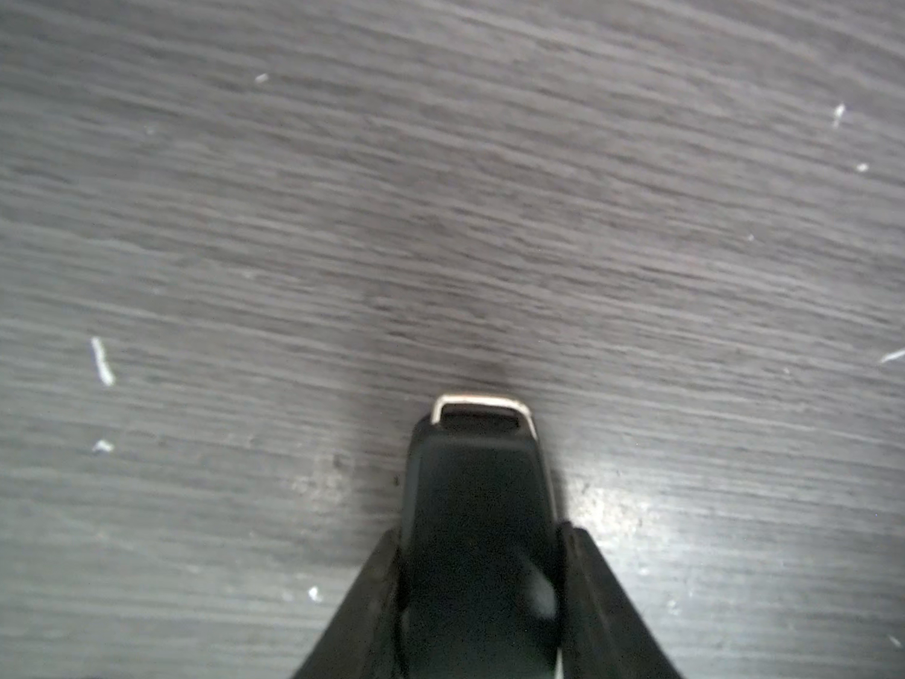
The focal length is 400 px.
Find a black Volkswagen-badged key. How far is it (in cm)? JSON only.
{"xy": [477, 535], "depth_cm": 7.5}
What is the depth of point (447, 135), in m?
0.08
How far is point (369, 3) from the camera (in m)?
0.07
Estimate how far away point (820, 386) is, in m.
0.10
